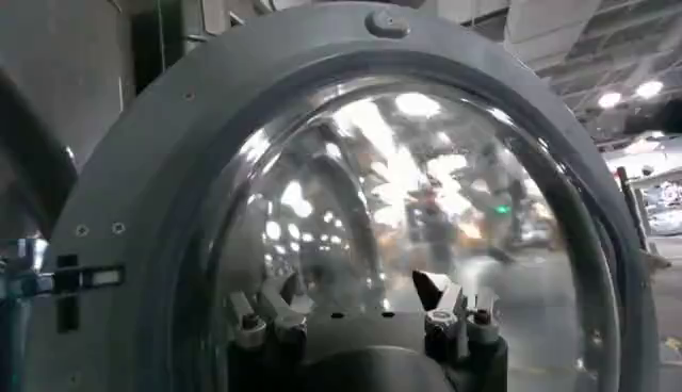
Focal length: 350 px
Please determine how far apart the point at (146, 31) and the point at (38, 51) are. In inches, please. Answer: Around 5.4 inches.
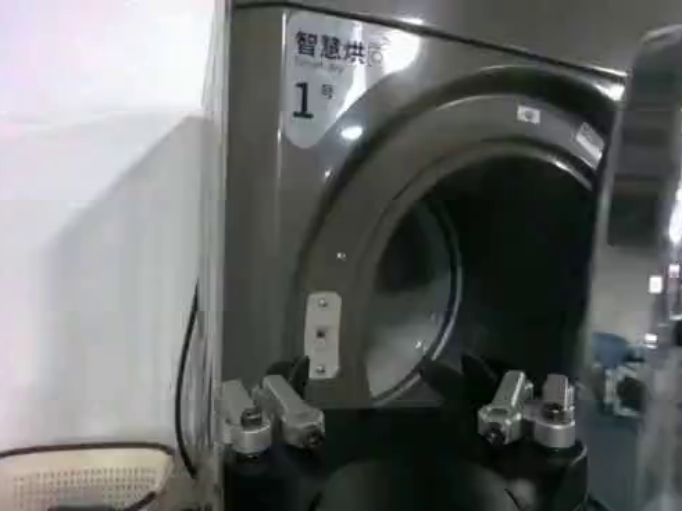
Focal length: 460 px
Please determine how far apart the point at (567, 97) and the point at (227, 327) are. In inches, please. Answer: Around 17.8 inches.
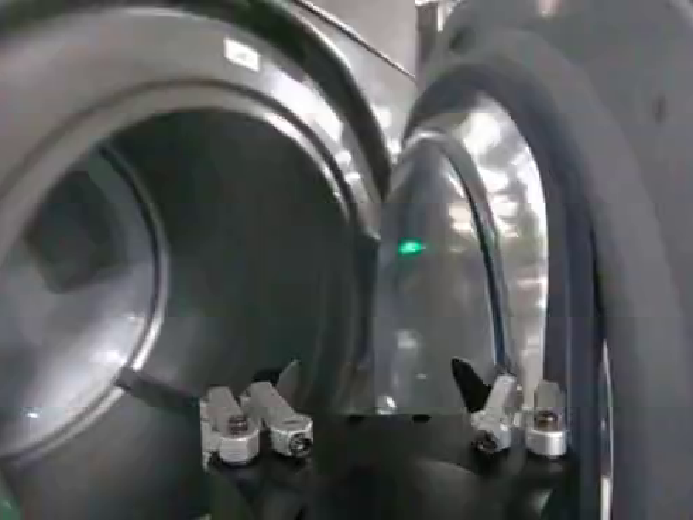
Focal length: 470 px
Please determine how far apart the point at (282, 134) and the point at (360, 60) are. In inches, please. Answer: Around 6.5 inches.
